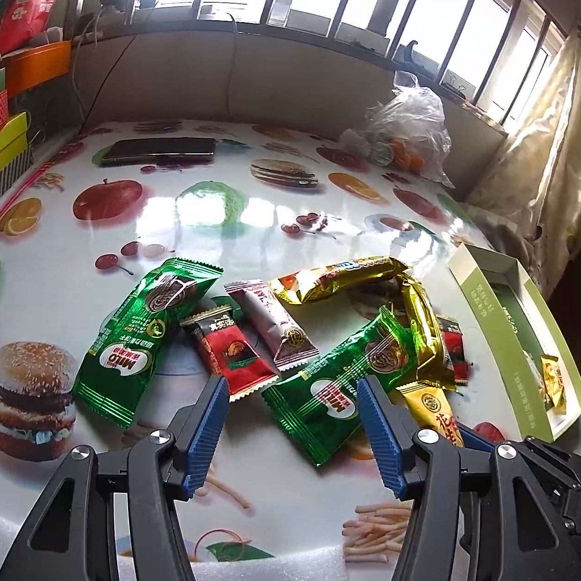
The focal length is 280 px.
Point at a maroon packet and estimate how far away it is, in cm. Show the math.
Pixel: (274, 327)
Endpoints: (255, 330), (286, 310)
Apparent size = sqrt((286 - 255)**2 + (330 - 310)**2) = 37 px
Physical size ~ 2.4 cm
Distance from the camera = focal length * physical size / apparent size = 280 * 2.4 / 37 = 18.2 cm
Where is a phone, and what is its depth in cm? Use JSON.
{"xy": [159, 151], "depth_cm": 31.3}
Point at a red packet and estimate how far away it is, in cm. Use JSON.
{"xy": [233, 355], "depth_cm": 16.3}
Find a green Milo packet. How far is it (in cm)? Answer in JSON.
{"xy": [330, 392], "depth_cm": 16.5}
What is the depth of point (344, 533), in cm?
12.5
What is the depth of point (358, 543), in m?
0.121
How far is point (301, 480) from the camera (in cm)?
14.1
